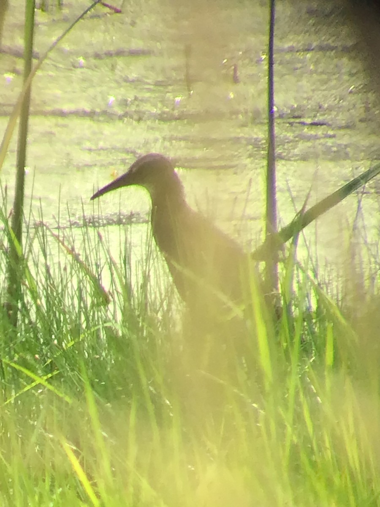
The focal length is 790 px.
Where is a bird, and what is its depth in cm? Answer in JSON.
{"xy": [191, 243], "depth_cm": 72.8}
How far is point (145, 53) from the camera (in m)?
0.924
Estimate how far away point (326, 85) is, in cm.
88.8
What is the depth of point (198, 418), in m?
0.623
